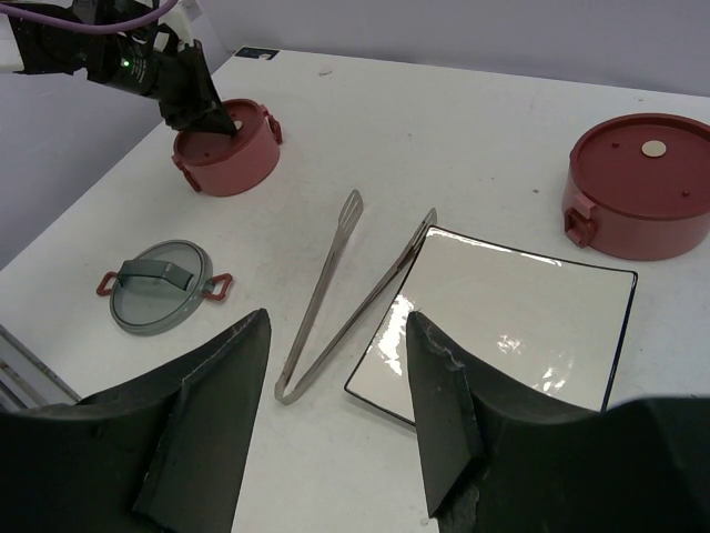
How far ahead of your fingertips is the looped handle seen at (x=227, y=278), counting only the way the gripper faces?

I'd say 264 mm.

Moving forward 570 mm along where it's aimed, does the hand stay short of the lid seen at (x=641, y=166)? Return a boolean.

false

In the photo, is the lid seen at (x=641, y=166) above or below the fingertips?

The lid seen at (x=641, y=166) appears above the fingertips in the photo.

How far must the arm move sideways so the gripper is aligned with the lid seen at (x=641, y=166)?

From here, 291 mm to the right.

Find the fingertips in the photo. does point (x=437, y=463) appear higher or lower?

In the photo, point (x=437, y=463) appears lower than the fingertips.

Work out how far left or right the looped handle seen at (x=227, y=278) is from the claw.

Roughly 159 mm to the left for the looped handle seen at (x=227, y=278).

